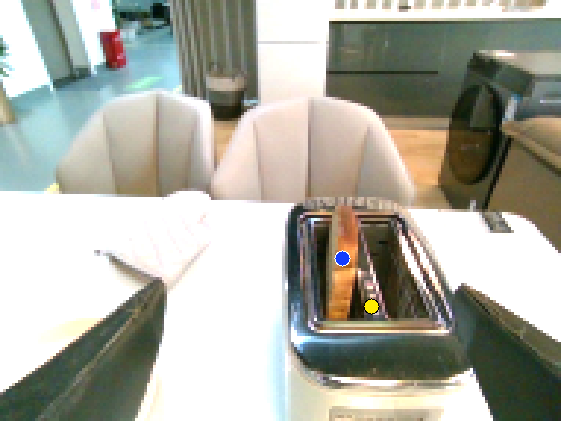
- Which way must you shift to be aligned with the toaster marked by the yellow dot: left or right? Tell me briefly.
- Confirmed: right.
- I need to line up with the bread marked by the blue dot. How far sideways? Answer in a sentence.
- I'd say 4.4 centimetres to the right.
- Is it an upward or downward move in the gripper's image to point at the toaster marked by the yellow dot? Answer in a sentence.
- It's down.
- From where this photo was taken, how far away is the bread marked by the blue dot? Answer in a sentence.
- It's about 29.7 centimetres away.
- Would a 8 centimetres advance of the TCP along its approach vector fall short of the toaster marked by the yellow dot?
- yes
